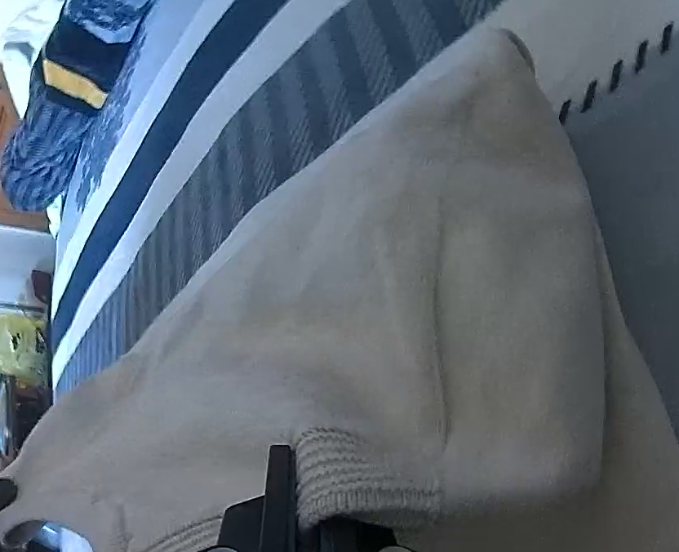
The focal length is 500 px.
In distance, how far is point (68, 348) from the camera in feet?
2.424

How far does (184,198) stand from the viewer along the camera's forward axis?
43.0 centimetres

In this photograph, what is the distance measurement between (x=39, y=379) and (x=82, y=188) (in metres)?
1.052

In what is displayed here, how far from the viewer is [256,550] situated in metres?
0.079

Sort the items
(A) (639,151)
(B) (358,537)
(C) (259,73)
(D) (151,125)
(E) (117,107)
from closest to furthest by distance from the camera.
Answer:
(B) (358,537) < (A) (639,151) < (C) (259,73) < (D) (151,125) < (E) (117,107)

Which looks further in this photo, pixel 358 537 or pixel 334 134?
pixel 334 134

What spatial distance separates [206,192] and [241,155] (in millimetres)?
55

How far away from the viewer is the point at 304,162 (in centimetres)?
29.5

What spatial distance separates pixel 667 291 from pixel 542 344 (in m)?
0.055

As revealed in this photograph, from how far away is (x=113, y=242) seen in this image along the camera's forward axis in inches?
23.62

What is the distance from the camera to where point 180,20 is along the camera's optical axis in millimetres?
579

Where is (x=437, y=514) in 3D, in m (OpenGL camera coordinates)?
(0.023, -0.054, -0.104)

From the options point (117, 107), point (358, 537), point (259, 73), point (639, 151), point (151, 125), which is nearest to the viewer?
point (358, 537)

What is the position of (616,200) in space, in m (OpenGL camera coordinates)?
(0.096, 0.028, -0.153)

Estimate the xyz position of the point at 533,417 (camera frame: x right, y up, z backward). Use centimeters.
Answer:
(5.0, -3.5, -11.7)

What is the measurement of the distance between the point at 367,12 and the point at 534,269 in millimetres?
220

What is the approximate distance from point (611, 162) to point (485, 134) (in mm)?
50

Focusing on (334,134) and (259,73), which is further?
(259,73)

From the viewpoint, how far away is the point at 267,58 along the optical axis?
1.194ft

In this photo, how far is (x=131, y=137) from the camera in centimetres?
63.0

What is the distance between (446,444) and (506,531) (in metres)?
0.074

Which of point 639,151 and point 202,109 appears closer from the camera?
point 639,151

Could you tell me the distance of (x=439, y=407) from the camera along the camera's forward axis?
0.119 m
